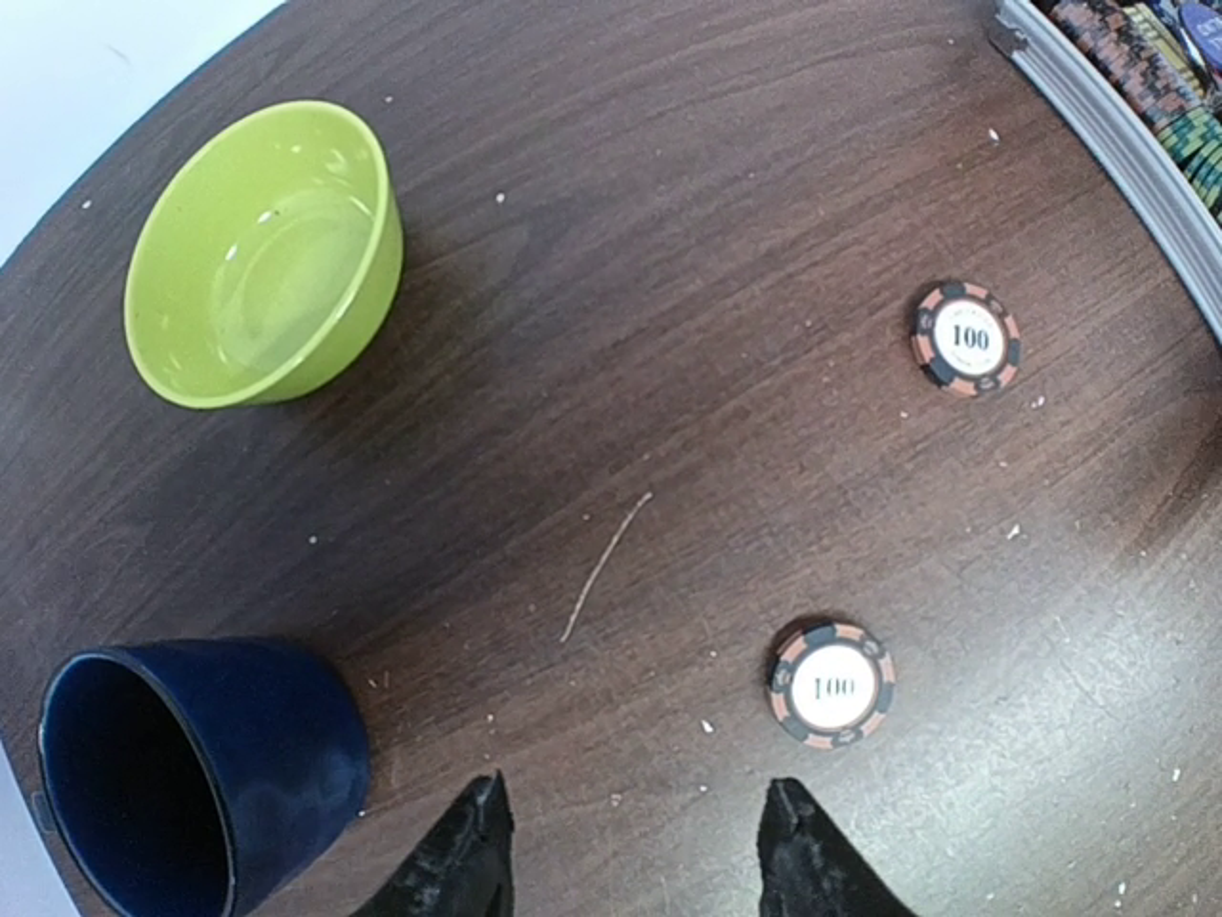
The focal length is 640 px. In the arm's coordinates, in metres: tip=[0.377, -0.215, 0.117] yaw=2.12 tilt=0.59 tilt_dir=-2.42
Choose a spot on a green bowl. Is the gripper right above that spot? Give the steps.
Green bowl: pixel (270, 249)
Going straight down, the gripper lands at: (671, 697)
Offset right in the image ≈ -0.156 m
Offset up in the image ≈ 0.160 m
Image right, in the arm's axes = (cos(yaw), sin(yaw)) = (cos(2.12), sin(2.12)) = (-0.522, 0.853)
Image up, in the arm's axes = (-sin(yaw), cos(yaw)) = (-0.853, -0.522)
Move = offset right × image right + offset up × image up = -0.156 × (-0.522, 0.853) + 0.160 × (-0.853, -0.522) = (-0.055, -0.217) m
New position = tip + move = (0.377, -0.215) + (-0.055, -0.217) = (0.322, -0.432) m
Distance to move = √((-0.055)² + (-0.217)²) = 0.224 m
Lined up (within 0.02 m)? 0.224 ≥ 0.02, so no
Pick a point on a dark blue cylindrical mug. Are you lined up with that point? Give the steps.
Dark blue cylindrical mug: pixel (205, 763)
Going straight down, the gripper lands at: (671, 697)
Offset right in the image ≈ -0.105 m
Offset up in the image ≈ -0.012 m
Image right, in the arm's axes = (cos(yaw), sin(yaw)) = (cos(2.12), sin(2.12)) = (-0.522, 0.853)
Image up, in the arm's axes = (-sin(yaw), cos(yaw)) = (-0.853, -0.522)
Move = offset right × image right + offset up × image up = -0.105 × (-0.522, 0.853) + (-0.012) × (-0.853, -0.522) = (0.065, -0.083) m
New position = tip + move = (0.377, -0.215) + (0.065, -0.083) = (0.442, -0.298) m
Distance to move = √(0.065² + (-0.083)²) = 0.105 m
Lined up (within 0.02 m)? 0.105 ≥ 0.02, so no
